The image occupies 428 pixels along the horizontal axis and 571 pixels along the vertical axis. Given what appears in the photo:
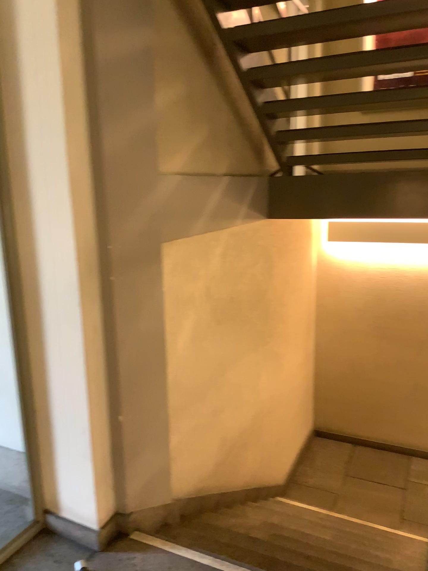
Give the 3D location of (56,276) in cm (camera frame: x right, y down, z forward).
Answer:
(-73, -1, 219)

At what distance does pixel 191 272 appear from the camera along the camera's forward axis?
3.17 metres

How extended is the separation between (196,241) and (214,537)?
181 cm

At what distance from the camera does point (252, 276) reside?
4.04 metres

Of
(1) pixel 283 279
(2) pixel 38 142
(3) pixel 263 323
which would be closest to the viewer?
(2) pixel 38 142

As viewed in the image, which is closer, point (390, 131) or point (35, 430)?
point (35, 430)

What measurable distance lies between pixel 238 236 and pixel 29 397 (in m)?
2.02

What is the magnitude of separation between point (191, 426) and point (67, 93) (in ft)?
7.39

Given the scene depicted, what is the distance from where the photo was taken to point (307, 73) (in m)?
2.92

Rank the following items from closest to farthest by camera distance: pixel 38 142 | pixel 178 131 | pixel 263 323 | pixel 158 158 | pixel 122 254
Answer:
1. pixel 38 142
2. pixel 122 254
3. pixel 158 158
4. pixel 178 131
5. pixel 263 323

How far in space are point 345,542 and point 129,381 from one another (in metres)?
1.96

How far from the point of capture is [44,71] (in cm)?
202

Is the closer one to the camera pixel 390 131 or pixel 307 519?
pixel 390 131

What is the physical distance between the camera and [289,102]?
3227mm

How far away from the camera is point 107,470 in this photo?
237cm

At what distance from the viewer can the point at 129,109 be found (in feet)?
7.59

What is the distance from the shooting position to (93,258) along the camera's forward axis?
2199mm

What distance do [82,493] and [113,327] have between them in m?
0.85

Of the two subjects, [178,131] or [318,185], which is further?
[318,185]

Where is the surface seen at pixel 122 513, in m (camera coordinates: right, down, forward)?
(-0.48, 1.23, 2.49)

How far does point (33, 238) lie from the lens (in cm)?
215

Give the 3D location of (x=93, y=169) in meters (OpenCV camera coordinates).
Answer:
(-0.54, -0.50, 2.14)

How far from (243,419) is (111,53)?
9.86ft
